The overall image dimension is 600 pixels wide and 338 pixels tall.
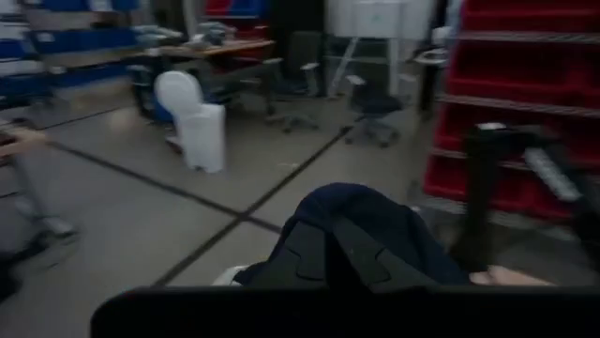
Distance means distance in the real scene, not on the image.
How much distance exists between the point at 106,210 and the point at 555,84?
10.052ft

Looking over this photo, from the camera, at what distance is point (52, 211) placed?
236.9 centimetres

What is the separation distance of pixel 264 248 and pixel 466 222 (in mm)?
1548

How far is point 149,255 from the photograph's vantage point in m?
1.95

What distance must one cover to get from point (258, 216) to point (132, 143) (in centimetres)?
217.8

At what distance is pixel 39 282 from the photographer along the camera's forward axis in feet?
5.79

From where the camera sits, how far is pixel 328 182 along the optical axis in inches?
106.60

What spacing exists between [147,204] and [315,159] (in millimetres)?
1590

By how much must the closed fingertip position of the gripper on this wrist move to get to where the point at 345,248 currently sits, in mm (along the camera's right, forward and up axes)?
(1, -32, 0)

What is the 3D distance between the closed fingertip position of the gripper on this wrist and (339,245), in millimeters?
28

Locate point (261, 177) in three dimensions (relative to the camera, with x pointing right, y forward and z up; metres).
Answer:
(-0.380, 2.789, -0.054)

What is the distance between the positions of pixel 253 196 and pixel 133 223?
0.91m

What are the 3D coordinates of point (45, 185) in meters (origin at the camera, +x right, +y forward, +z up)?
(-2.318, 2.706, -0.120)

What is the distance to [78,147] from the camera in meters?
3.44

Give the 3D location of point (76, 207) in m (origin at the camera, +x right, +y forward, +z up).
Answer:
(-1.825, 2.424, -0.282)

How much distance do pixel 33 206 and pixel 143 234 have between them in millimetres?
816

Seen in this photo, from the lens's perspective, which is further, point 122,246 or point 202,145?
point 202,145

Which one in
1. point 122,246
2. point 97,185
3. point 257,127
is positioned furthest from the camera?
point 257,127

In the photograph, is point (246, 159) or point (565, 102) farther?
point (246, 159)

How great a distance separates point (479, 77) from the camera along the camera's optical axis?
169.3 centimetres

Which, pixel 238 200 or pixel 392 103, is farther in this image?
pixel 392 103

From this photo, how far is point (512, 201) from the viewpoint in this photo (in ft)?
5.58

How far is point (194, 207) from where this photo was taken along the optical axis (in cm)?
241.1

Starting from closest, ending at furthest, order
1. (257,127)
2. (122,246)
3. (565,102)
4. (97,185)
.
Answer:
(565,102), (122,246), (97,185), (257,127)

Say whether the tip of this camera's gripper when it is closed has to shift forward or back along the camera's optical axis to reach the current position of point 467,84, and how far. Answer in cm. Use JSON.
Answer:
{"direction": "forward", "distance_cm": 158.4}

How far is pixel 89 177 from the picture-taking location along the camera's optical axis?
2833 millimetres

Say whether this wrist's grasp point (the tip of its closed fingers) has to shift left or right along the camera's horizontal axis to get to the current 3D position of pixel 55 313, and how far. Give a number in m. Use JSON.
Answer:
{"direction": "left", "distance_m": 1.310}
